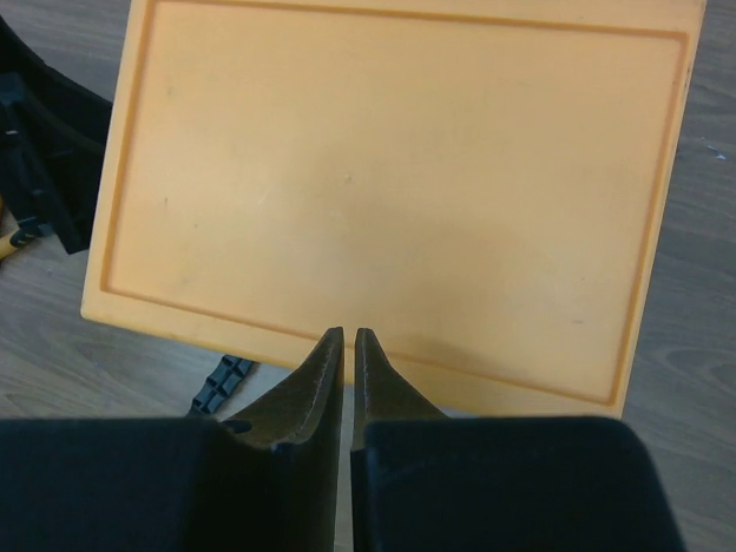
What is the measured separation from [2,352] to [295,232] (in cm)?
36.7

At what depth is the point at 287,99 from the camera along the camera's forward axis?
19.3cm

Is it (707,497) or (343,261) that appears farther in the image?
(707,497)

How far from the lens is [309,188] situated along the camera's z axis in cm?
19.1

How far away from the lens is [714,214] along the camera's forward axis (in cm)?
28.7

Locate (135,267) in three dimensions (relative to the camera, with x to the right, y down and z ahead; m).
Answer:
(-0.105, -0.004, 0.208)

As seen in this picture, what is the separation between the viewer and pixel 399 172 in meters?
0.183

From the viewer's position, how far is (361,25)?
18.5 cm

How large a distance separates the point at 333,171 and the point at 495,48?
0.255 feet

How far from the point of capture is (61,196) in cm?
25.1

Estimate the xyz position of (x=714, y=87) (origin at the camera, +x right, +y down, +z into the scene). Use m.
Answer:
(0.217, -0.118, 0.287)

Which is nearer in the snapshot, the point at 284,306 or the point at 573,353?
the point at 573,353

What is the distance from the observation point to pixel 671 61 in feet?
0.533

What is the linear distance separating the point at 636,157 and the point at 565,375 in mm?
83

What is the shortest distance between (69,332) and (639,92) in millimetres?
429

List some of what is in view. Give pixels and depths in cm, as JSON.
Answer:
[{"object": "yellow lid", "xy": [401, 170], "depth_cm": 18.3}]

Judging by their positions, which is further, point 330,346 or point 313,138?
point 313,138

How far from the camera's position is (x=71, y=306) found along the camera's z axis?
38.6 centimetres
